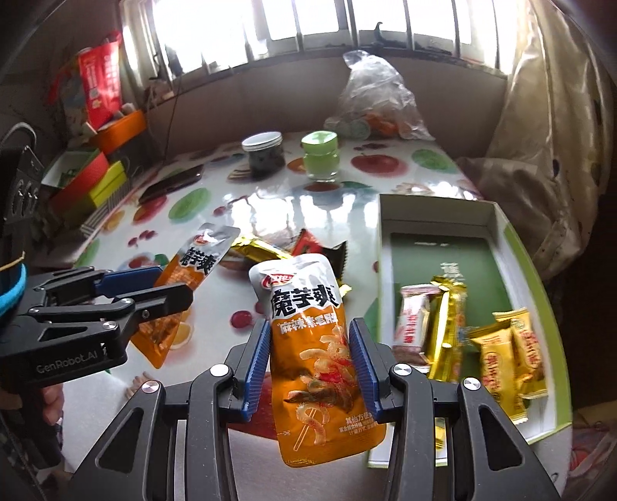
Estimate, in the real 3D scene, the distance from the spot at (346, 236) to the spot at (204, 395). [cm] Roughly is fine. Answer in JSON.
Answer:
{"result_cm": 22}
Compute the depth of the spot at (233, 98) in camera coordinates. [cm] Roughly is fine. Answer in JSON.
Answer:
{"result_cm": 54}
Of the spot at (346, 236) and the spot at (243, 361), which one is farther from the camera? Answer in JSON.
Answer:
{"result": "spot at (346, 236)"}
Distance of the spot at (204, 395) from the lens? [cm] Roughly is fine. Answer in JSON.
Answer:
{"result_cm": 6}
